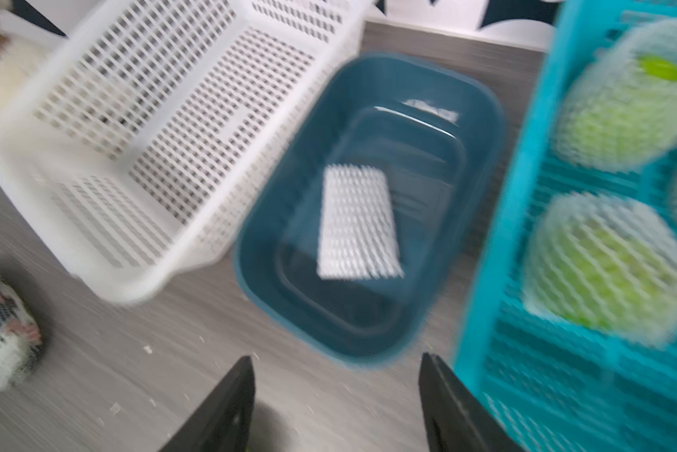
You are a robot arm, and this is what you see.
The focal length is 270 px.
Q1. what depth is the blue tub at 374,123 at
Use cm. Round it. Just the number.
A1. 31

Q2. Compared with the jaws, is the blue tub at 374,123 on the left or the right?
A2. right

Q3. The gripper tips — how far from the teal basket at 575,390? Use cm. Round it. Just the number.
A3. 23

